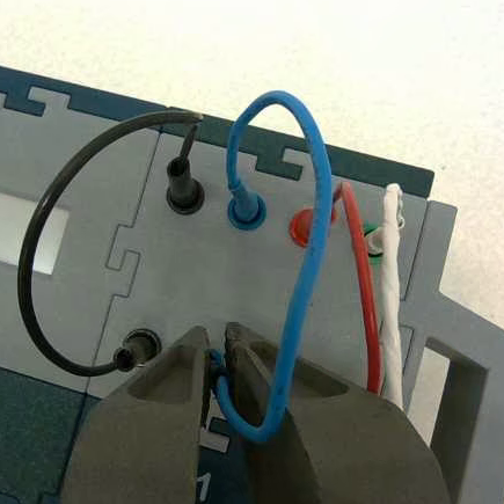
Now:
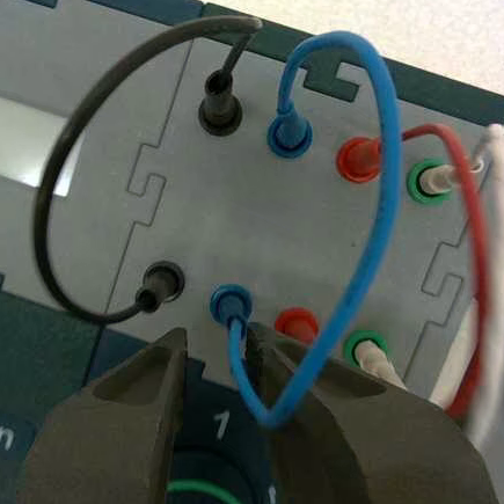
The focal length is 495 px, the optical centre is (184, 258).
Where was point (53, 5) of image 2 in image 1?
[40, 114]
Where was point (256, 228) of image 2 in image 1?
[223, 294]
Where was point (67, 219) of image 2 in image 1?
[53, 295]
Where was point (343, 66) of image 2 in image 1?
[288, 151]
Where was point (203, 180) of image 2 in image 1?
[173, 253]
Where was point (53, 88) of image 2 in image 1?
[39, 181]
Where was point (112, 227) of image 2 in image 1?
[94, 300]
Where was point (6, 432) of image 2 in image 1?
out of view
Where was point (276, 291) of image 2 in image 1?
hidden
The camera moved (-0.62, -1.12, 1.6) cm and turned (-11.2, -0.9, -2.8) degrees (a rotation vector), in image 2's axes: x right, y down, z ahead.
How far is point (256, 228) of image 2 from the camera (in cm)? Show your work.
Same point in image 1: (223, 294)
Lens distortion: small
Corrected for the turn = (223, 294) rotated by (11.2, 0.9, 2.8) degrees = (232, 199)
Shift in y = 199 − 228 = -29 px
Pixels from centre = 199 − 258 = -59 px
Depth = (focal length × move down − pixels from centre × move ahead) ÷ shift = (495 × (-1.12) − (-59) × 1.6) ÷ (-29) = (-554.4 − (-94.4)) ÷ (-29) = -460 ÷ (-29) = 15.9 cm
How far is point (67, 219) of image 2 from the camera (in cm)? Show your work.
Same point in image 1: (53, 295)
Lens distortion: small
Corrected for the turn = (53, 295) rotated by (11.2, 0.9, 2.8) degrees = (61, 192)
Shift in y = 192 − 219 = -27 px
Pixels from centre = 192 − 258 = -66 px
Depth = (focal length × move down − pixels from centre × move ahead) ÷ shift = (495 × (-1.12) − (-66) × 1.6) ÷ (-27) = (-554.4 − (-105.6)) ÷ (-27) = -448.8 ÷ (-27) = 16.6 cm
